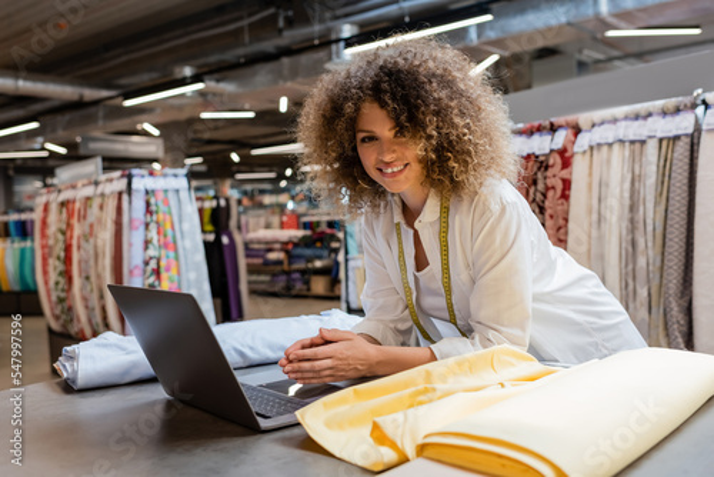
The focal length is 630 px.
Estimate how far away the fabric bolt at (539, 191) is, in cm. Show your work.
Edges: (545, 155), (541, 224)
Physical span ≈ 36.7 cm
Span in the image = sqrt((545 - 541)^2 + (224 - 155)^2) = 69 px
Distance from the camera = focal length * physical span / span in the image = 630 * 36.7 / 69 = 335.1 cm
